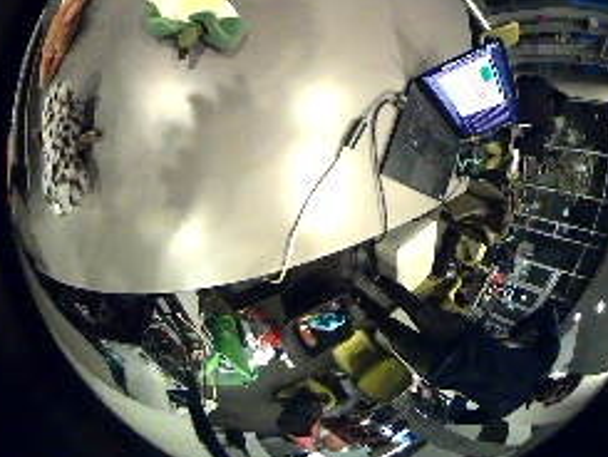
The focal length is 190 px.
**Question:** Depth to the point at (x=264, y=212), please. Answer in a sentence.
**Answer:** Measured from the camera, the point at (x=264, y=212) is 311 millimeters away.

**Question:** How far does the camera sit from the lit blue screen near (x=470, y=88)? Answer in a sentence.
**Answer:** Along the camera's viewing axis, the lit blue screen near (x=470, y=88) is 238 millimeters out.

**Question:** Kindly provide the distance between the lit blue screen near (x=470, y=88) and the point at (x=442, y=217). Answer in a sentence.
**Answer:** The lit blue screen near (x=470, y=88) and the point at (x=442, y=217) are 1831 millimeters apart.

**Question:** Which sits in front relative to the camera, the point at (x=318, y=291) or the point at (x=455, y=274)? Answer in a sentence.
**Answer:** In the comparison between the point at (x=318, y=291) and the point at (x=455, y=274), the closer to the camera is the point at (x=318, y=291).

**Question:** Depth of the point at (x=477, y=120) from the viewer? Answer in a sentence.
**Answer:** Seen from the camera, the point at (x=477, y=120) lies at a depth of 333 millimeters.

**Question:** What margin of depth does the point at (x=442, y=217) have over the point at (x=246, y=147)? Answer in a sentence.
**Answer:** The additional distance from the camera to the point at (x=442, y=217), beyond the point at (x=246, y=147), is 1431 millimeters.

**Question:** How much distance separates the camera from the point at (x=256, y=18)? Answer in a sentence.
**Answer:** From where the picture was taken, the point at (x=256, y=18) is about 161 millimeters away.

